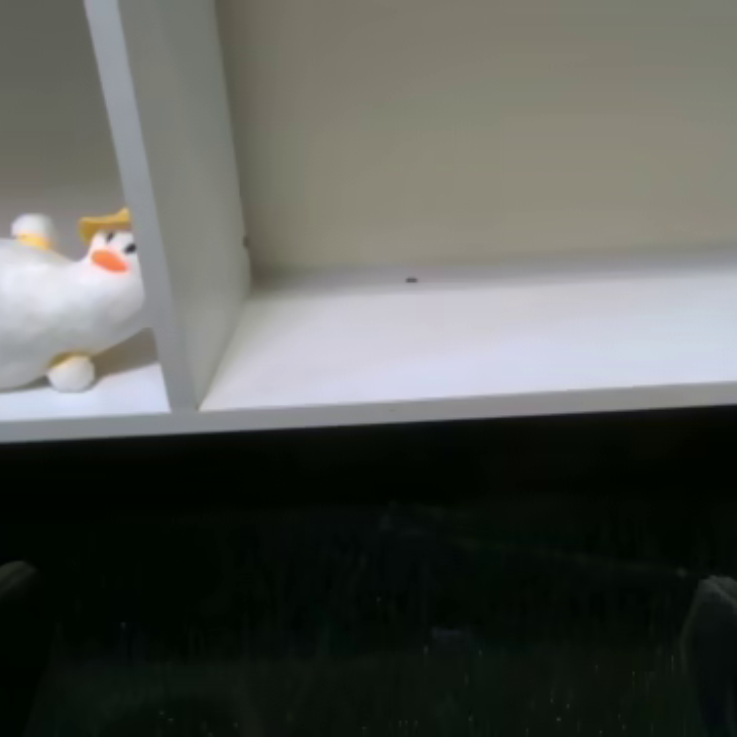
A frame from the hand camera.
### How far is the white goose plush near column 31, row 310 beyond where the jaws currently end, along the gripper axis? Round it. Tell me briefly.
About 9 inches.

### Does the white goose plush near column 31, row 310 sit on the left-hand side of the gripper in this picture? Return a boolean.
true

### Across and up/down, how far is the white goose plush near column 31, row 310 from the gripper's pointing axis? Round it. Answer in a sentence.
Move 6 inches to the left and 2 inches down.

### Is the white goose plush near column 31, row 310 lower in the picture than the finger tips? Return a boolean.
False.

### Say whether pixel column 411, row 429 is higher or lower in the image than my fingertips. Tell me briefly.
Pixel column 411, row 429 is higher in the image.

